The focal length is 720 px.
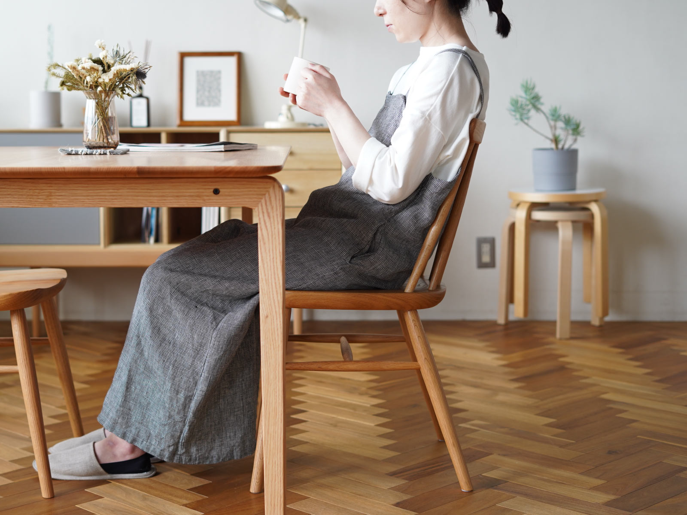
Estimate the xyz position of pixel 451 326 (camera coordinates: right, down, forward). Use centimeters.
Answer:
(47, 30, 315)

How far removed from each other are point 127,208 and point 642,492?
7.43ft

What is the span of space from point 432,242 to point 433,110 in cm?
26

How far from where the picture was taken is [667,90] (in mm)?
3172

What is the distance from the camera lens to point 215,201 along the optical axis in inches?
44.2

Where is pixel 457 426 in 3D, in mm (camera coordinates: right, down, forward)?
(302, 450, 1914)

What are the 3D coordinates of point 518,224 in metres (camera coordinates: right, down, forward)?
(0.72, -0.13, 2.96)

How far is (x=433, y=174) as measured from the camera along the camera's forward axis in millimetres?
1433

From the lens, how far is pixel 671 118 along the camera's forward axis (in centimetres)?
319

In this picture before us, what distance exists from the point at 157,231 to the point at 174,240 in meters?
0.09

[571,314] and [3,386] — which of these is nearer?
[3,386]

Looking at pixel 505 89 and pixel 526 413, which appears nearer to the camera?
pixel 526 413

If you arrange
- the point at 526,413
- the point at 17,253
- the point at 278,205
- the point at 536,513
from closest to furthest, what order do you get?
1. the point at 278,205
2. the point at 536,513
3. the point at 526,413
4. the point at 17,253

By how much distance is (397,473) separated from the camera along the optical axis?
162 centimetres

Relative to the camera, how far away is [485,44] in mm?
3162

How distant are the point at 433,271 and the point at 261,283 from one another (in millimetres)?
481

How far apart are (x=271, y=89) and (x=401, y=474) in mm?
2039

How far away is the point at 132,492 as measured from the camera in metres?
1.52

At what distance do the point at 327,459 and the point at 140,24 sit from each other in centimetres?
223

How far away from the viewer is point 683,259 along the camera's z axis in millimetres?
3242

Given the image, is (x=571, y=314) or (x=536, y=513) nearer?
(x=536, y=513)

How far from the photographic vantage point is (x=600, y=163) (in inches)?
127

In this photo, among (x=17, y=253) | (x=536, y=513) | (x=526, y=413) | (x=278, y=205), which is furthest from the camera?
(x=17, y=253)
